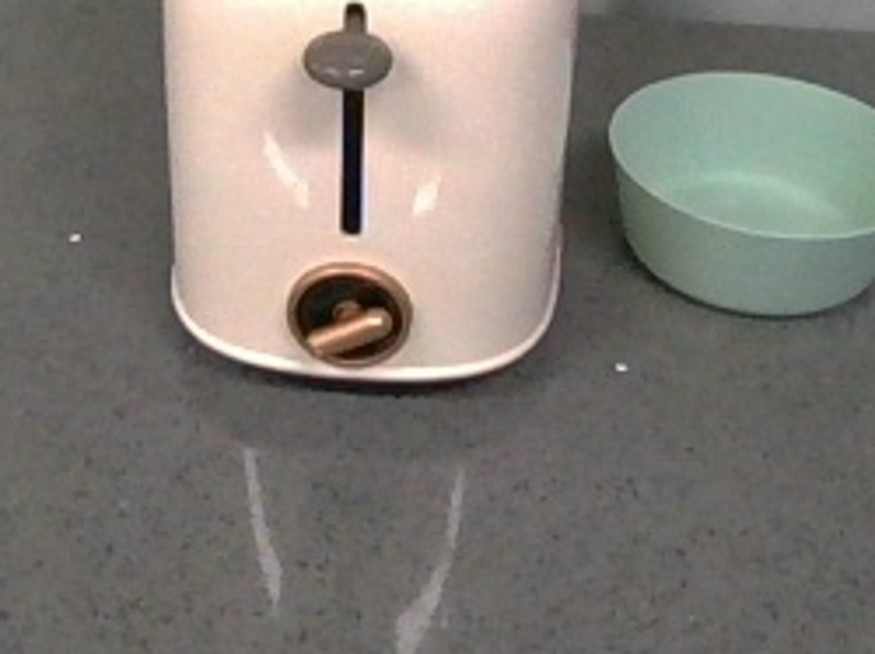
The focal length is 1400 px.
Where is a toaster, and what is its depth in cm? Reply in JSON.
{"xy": [372, 43], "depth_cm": 38.1}
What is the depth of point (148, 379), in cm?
47.8
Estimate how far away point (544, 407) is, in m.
0.47
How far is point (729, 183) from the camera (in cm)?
58.3
